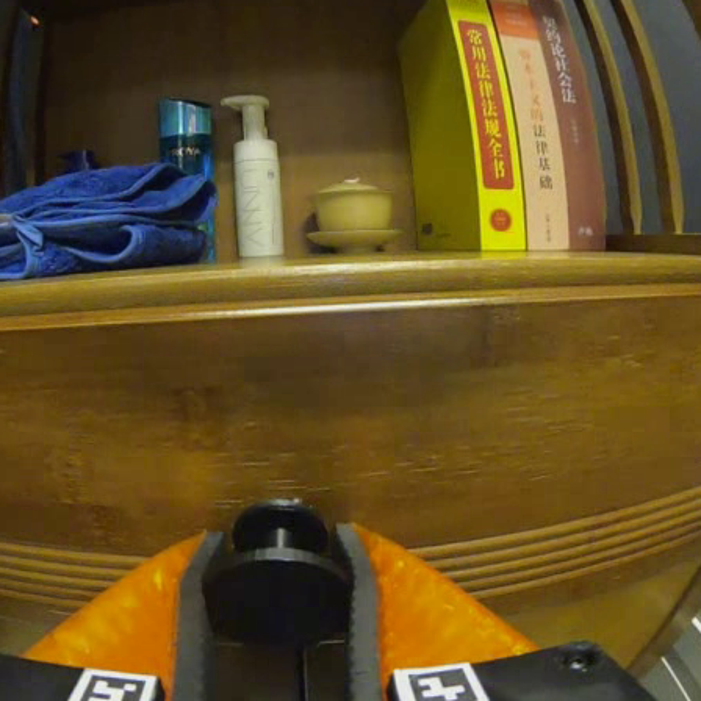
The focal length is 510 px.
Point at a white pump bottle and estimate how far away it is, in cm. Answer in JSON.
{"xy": [258, 176], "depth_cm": 47.2}
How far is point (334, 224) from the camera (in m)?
0.460
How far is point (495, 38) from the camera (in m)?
0.326
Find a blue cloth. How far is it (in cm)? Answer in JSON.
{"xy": [105, 219], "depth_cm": 27.3}
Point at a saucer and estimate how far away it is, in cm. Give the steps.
Position in the image: (341, 238)
Edges: (312, 241), (392, 239)
Size in pixels = sqrt((392 - 312)^2 + (241 - 239)^2) = 80 px
Physical size: about 7.5 cm
Distance = focal length * physical size / size in pixels = 510 * 7.5 / 80 = 47.8 cm
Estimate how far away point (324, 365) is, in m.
0.148
